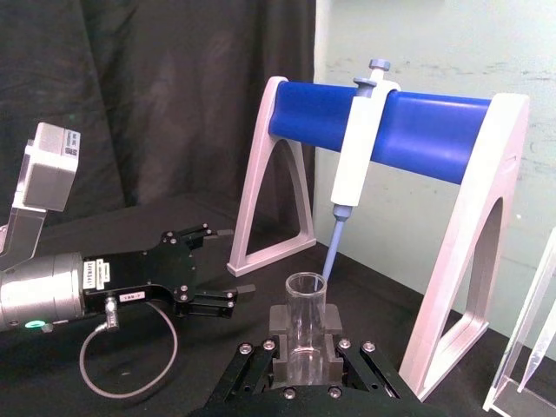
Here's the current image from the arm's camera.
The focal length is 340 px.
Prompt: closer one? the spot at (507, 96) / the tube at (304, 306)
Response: The tube at (304, 306).

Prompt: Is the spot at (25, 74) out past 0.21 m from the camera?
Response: Yep.

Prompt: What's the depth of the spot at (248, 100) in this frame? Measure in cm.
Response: 78.3 cm.

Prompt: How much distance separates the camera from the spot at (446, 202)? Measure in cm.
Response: 70.1 cm.

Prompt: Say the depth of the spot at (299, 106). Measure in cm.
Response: 40.8 cm.

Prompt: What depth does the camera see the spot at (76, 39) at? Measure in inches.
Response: 21.8 in.

